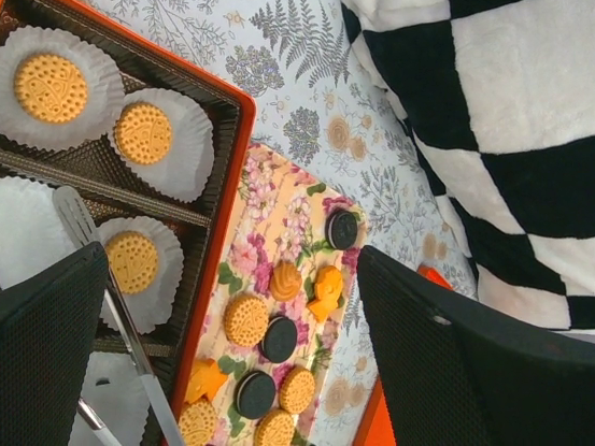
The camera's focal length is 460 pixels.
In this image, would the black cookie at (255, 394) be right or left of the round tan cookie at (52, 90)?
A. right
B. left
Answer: A.
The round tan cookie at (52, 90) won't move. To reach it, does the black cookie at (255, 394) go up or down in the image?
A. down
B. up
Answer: B.
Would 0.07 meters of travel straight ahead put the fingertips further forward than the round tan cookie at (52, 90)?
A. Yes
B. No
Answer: B.
